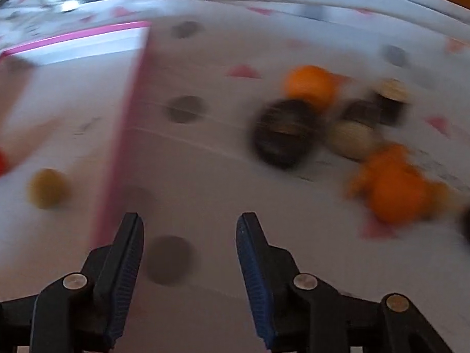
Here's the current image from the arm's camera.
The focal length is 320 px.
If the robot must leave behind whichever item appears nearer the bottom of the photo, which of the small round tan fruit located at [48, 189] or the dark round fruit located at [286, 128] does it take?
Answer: The dark round fruit
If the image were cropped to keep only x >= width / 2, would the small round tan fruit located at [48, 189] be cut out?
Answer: Yes
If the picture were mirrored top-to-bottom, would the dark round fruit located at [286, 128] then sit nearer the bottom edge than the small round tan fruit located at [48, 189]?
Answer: Yes
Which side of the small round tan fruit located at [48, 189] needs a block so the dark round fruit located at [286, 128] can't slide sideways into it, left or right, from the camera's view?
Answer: Right
